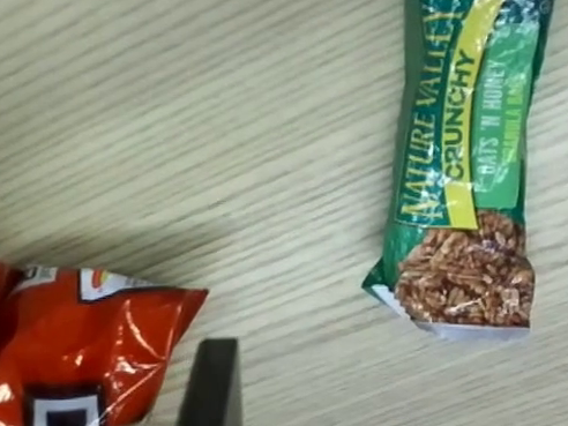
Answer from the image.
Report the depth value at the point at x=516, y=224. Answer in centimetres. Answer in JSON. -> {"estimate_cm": 24.7}
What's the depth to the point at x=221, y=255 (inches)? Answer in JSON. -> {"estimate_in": 11.4}
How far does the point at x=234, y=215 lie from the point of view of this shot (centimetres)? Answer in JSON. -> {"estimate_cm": 28.4}
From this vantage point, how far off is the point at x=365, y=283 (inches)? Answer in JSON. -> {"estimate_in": 10.2}
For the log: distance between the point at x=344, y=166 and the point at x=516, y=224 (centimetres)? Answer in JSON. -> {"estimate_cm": 5.9}
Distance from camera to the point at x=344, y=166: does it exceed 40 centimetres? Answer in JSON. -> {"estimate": false}
